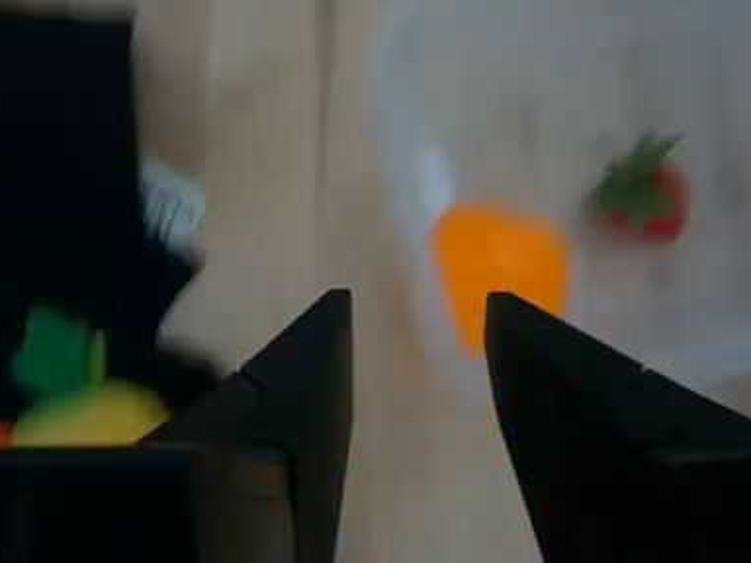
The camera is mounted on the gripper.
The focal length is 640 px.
* **axial distance tip to the small red strawberry located at (644, 196):** 0.13 meters.
* **the small red strawberry located at (644, 196) side-to-side offset from the jaws:** Right by 0.10 meters.
* **TCP approach offset of the orange ball located at (503, 259):** 0.09 meters.
* **the orange ball located at (503, 259) L/R of the gripper:** Right.
